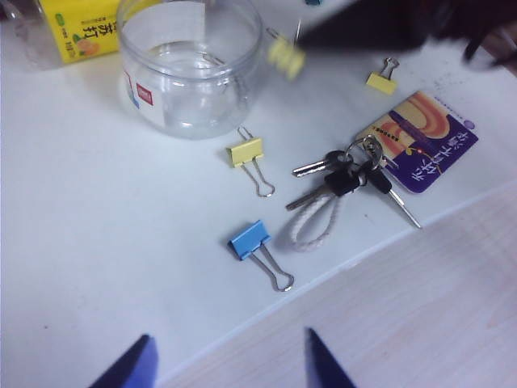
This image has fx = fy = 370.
Q1. What forward advance puts the fingertips level with the blue clip at column 254, row 238?
A: 208 mm
B: 133 mm
A1. B

